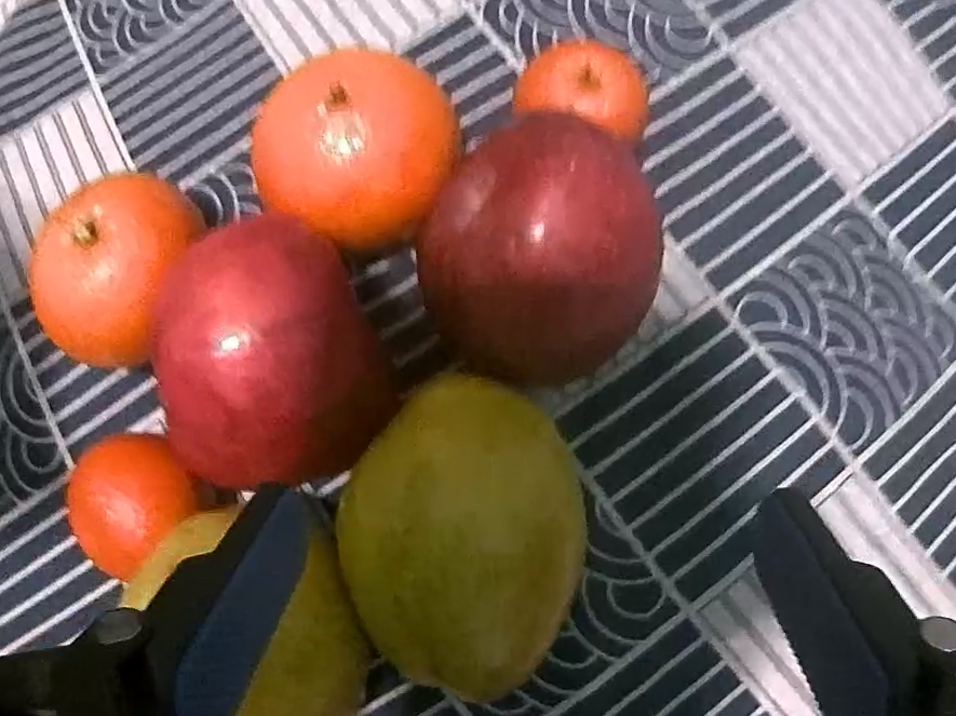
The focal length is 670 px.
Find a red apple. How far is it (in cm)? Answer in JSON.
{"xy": [539, 243], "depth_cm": 16.3}
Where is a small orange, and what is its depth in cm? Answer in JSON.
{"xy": [359, 140], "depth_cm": 18.0}
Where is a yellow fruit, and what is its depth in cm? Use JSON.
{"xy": [305, 691], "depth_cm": 12.7}
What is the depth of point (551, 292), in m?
0.17
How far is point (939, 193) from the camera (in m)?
0.23
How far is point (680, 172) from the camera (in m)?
0.23
